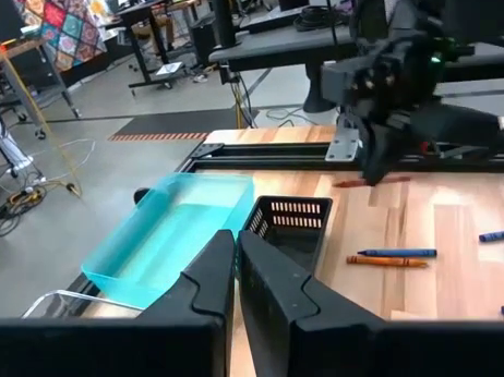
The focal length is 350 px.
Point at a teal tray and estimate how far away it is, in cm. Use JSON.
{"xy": [196, 204], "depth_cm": 68.0}
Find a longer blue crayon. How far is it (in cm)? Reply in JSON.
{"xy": [371, 252], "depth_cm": 46.6}
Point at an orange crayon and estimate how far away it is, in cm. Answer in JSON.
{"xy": [393, 262], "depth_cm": 44.3}
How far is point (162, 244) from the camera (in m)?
0.607
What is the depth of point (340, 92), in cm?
33.4
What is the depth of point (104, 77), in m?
5.903
